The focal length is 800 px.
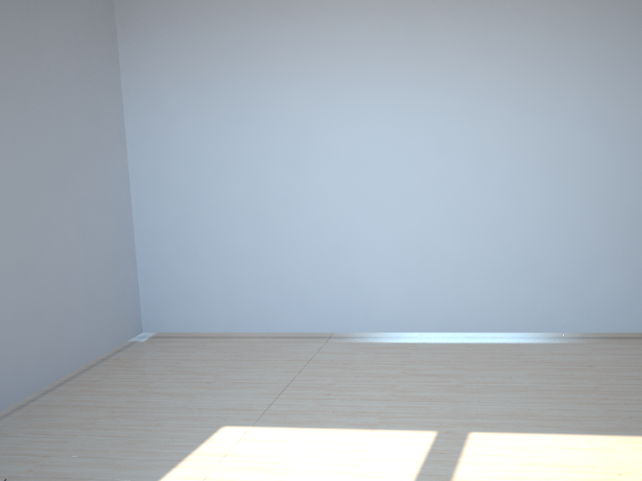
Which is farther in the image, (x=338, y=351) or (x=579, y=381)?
(x=338, y=351)

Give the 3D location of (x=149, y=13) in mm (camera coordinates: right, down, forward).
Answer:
(-1343, -1782, 6329)

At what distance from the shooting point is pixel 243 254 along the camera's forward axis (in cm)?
643

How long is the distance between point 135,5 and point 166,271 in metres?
2.13

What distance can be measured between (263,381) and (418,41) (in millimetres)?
2702

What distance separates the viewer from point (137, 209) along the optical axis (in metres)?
6.60

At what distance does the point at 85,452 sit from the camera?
14.2 ft

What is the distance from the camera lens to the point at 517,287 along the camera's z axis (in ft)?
19.5

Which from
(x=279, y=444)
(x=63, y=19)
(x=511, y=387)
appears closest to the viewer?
(x=279, y=444)

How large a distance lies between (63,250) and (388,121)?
2.51 meters

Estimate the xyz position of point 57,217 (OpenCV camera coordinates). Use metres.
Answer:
(-1.80, -0.16, 5.58)

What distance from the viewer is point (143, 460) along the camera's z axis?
4.16 meters

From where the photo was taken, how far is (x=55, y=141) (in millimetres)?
5567

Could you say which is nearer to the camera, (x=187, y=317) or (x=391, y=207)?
(x=391, y=207)

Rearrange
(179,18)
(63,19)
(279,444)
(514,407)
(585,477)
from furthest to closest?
(179,18)
(63,19)
(514,407)
(279,444)
(585,477)

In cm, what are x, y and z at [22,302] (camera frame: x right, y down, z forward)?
(-189, 40, 519)

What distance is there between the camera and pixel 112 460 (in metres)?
4.19

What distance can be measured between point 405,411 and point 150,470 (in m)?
1.46

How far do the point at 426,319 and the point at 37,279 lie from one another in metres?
2.81

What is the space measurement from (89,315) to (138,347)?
2.02 ft

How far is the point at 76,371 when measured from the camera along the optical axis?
5775 millimetres

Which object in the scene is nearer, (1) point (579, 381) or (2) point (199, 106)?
(1) point (579, 381)

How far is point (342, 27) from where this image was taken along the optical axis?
19.6ft
